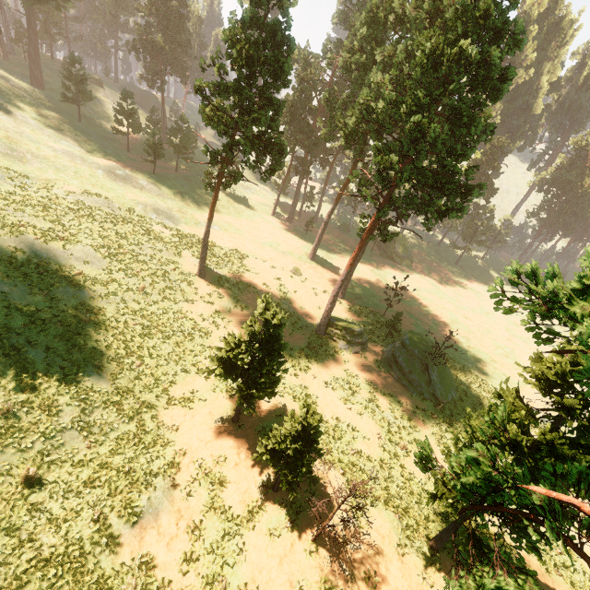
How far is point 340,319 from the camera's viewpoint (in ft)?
100

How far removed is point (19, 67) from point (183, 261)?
53.7 meters

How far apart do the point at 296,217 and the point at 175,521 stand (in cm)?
5762

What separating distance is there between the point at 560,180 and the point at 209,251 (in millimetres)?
74469

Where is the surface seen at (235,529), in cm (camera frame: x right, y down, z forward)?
(-270, 1064, 1338)

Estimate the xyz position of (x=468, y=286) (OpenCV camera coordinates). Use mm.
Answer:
(35712, -1800, 60625)

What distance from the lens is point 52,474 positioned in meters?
12.8

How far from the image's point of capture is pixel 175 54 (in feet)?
180

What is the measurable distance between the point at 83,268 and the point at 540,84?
91.3m

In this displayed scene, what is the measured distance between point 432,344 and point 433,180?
58.7 feet

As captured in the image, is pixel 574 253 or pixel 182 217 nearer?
pixel 182 217

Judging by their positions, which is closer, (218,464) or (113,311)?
(218,464)

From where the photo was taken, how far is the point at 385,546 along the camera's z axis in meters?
14.8

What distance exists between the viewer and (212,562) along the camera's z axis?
1219 cm

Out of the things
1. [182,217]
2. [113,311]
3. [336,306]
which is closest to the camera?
[113,311]

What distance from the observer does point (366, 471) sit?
59.7 ft

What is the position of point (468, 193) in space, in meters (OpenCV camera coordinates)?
(12.63, -7.40, 21.44)

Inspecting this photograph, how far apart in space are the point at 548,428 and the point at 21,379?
23.1 meters

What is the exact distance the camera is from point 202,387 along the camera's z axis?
806 inches

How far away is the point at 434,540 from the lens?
1545 cm

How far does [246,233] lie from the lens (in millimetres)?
44438

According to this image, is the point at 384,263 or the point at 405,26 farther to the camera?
the point at 384,263

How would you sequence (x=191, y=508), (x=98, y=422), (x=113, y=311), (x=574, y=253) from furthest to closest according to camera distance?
(x=574, y=253) → (x=113, y=311) → (x=98, y=422) → (x=191, y=508)
